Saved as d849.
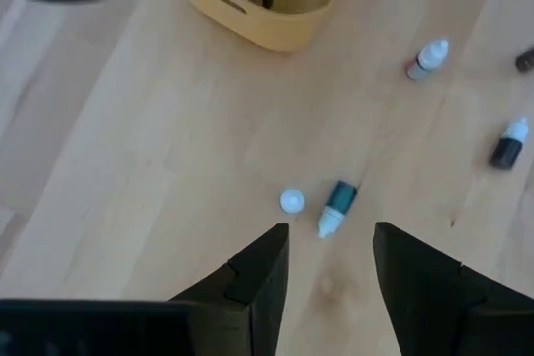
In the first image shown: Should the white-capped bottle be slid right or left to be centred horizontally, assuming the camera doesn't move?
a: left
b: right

a

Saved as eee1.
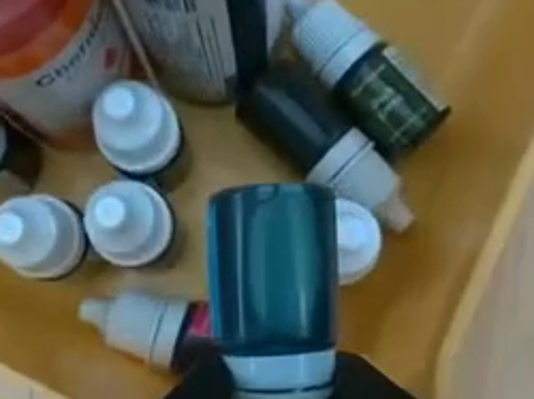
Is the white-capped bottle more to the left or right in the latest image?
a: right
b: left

b

